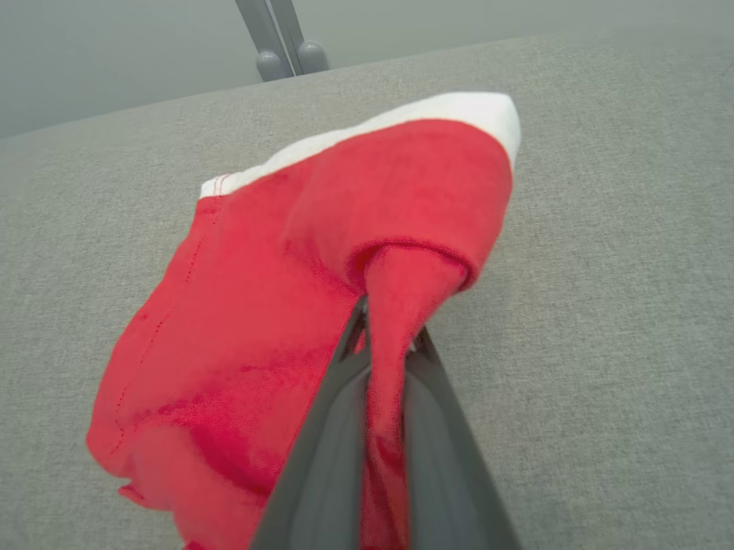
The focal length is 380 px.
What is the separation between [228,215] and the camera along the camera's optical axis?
6.62 inches

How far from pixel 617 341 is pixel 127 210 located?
1.008ft

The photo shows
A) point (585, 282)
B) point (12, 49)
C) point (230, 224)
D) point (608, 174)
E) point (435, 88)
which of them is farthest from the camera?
point (12, 49)

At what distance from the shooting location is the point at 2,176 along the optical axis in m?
0.32

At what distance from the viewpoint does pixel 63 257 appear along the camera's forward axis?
0.25 meters

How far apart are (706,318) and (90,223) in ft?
1.22

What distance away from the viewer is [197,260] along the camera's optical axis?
0.17m

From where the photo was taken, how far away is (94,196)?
27.5 cm

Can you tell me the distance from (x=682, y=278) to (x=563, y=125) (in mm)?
120

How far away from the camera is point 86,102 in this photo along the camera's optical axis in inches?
24.31

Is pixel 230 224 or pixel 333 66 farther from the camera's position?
pixel 333 66

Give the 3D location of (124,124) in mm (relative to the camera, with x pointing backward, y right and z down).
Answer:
(-328, -214, -133)

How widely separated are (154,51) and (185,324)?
1.925ft

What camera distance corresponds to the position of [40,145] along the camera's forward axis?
33.2cm

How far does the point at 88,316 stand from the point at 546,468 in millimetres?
258

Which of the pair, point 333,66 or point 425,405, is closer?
point 425,405

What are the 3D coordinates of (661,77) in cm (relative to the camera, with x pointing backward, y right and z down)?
(-26.1, 21.3, -14.3)

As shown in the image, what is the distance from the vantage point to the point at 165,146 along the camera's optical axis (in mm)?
295

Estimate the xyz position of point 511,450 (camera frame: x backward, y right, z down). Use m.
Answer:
(-0.162, 0.063, 0.076)

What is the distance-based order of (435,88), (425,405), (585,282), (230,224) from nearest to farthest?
(425,405), (230,224), (585,282), (435,88)

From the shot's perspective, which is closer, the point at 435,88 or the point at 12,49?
the point at 435,88

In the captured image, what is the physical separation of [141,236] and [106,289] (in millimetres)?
40

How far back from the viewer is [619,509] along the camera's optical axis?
0.15 m
